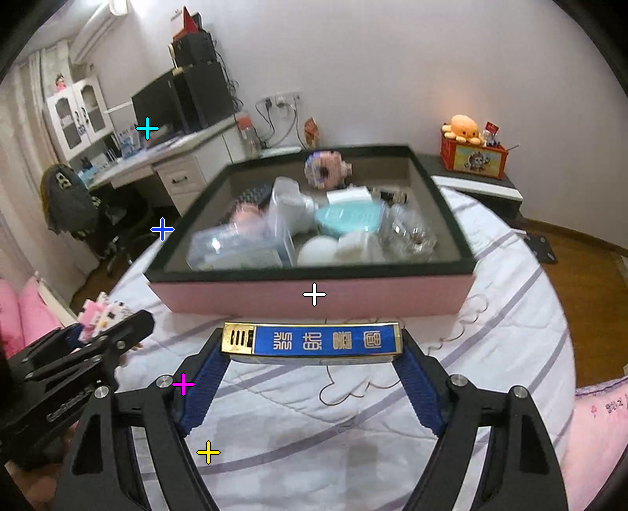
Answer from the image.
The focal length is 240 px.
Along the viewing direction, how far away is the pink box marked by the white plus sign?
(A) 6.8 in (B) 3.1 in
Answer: (A)
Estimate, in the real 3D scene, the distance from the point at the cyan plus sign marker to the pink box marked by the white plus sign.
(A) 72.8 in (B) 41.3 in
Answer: (A)
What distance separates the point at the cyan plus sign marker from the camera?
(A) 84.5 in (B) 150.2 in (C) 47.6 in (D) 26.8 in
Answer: (C)
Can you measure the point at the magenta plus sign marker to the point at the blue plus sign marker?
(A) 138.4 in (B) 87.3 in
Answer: (B)
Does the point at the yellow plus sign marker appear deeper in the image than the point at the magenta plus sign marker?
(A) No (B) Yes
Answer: (B)
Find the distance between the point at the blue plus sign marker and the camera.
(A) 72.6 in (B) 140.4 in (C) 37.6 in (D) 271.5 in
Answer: (A)
